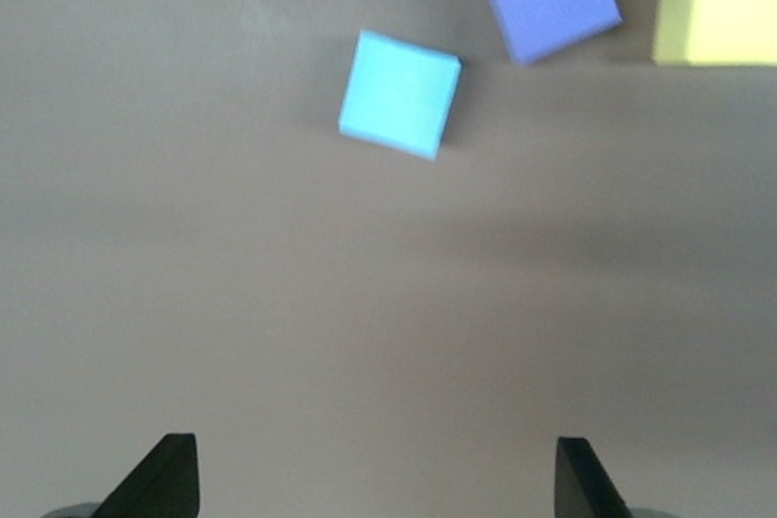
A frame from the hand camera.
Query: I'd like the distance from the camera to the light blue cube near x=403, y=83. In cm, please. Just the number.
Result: 36.3
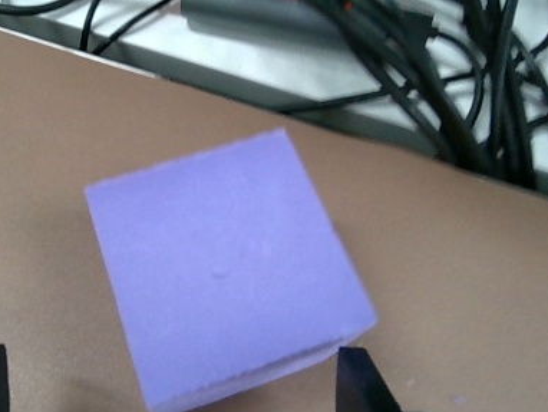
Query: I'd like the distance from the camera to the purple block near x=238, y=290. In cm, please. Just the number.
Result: 14.0
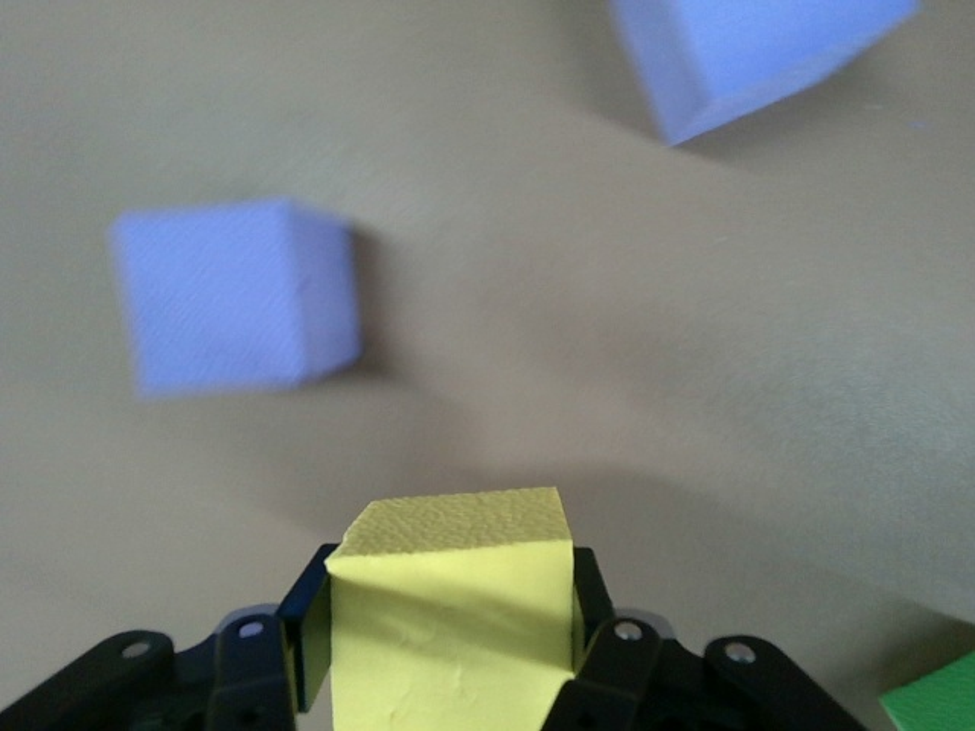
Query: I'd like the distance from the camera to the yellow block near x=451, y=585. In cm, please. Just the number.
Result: 13.5
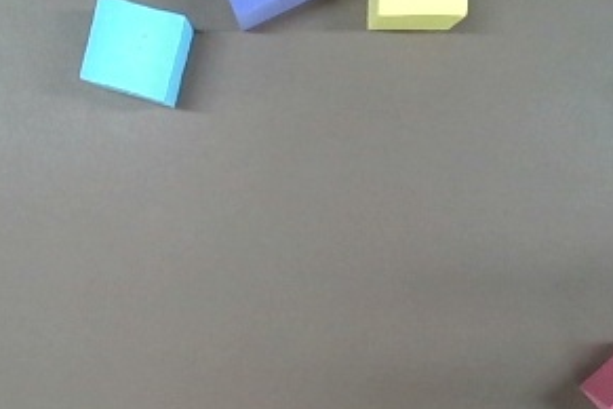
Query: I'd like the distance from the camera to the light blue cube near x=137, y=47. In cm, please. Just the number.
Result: 55.7
